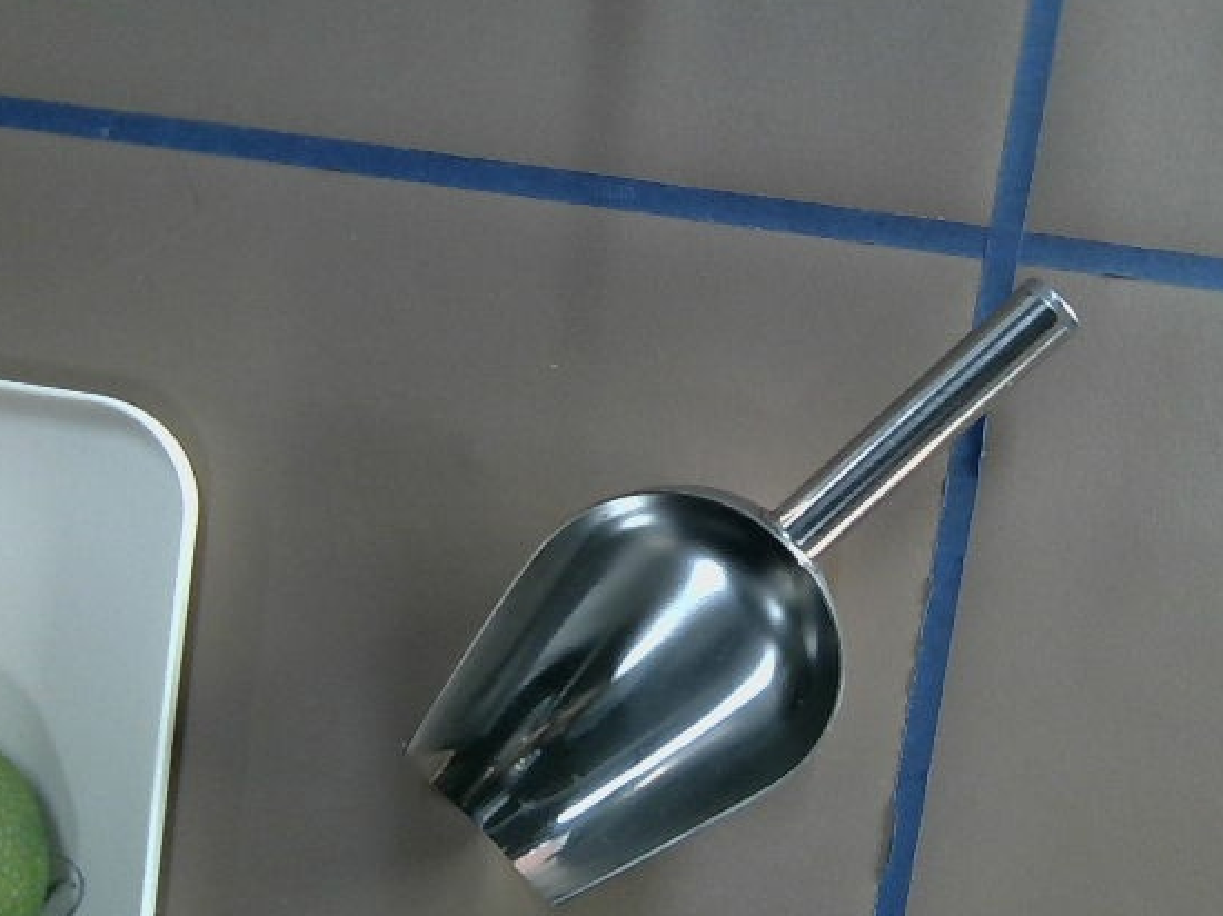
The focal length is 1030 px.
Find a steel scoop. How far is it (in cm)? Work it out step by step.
Pixel: (648, 679)
Edge pixels: (488, 832), (1046, 287)
Apparent size = sqrt((1046 - 488)**2 + (832 - 287)**2) = 780 px
Actual size ~ 23.3 cm
Depth = focal length * actual size / apparent size = 1030 * 23.3 / 780 = 30.8 cm
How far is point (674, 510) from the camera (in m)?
0.293
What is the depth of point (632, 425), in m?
0.331
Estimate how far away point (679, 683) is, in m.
0.306
